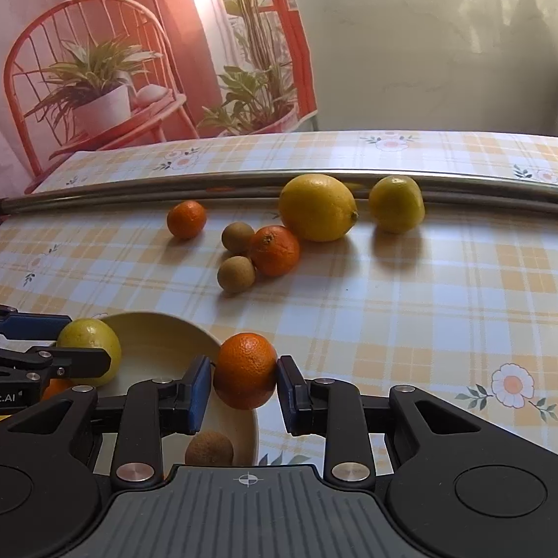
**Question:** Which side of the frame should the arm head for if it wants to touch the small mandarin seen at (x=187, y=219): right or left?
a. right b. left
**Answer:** b. left

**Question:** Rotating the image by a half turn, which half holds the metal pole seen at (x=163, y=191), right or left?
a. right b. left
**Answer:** a. right

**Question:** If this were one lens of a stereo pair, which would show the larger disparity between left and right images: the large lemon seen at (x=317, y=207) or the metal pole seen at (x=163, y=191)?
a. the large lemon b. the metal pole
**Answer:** a. the large lemon

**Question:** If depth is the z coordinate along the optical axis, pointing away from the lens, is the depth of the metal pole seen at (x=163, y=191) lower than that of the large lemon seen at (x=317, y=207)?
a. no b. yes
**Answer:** a. no

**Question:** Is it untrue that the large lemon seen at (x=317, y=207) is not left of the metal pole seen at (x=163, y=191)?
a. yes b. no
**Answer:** b. no

